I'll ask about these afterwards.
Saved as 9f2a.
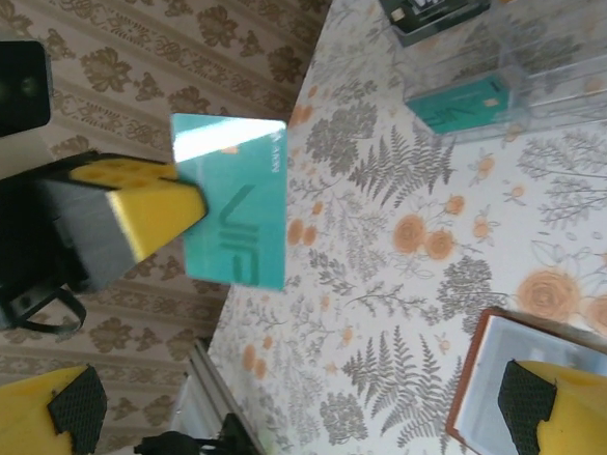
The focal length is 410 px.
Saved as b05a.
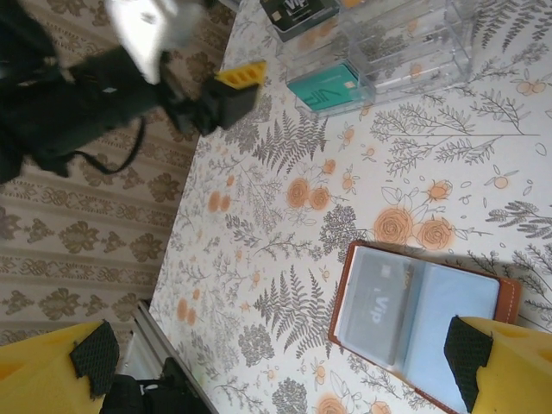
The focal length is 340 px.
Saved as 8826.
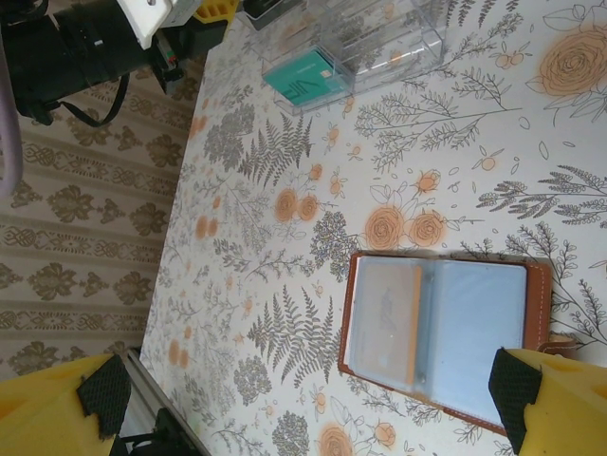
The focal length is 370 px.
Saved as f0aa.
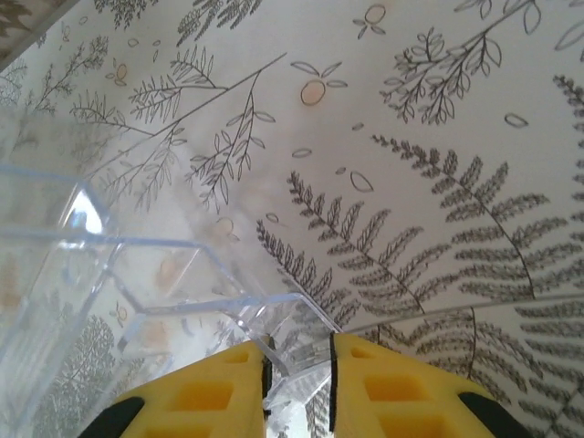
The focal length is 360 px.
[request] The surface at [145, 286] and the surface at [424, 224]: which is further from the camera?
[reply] The surface at [145, 286]
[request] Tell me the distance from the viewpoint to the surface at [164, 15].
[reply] Approx. 15.3 cm
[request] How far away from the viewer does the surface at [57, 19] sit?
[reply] Approx. 20.8 cm
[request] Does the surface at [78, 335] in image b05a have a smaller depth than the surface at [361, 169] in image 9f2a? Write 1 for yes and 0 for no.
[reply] 1
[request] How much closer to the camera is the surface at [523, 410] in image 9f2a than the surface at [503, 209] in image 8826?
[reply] 16.1 cm
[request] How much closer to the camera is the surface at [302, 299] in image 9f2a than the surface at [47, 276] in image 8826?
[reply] 10.7 cm
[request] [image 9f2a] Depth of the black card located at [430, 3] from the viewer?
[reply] Approx. 33.9 cm
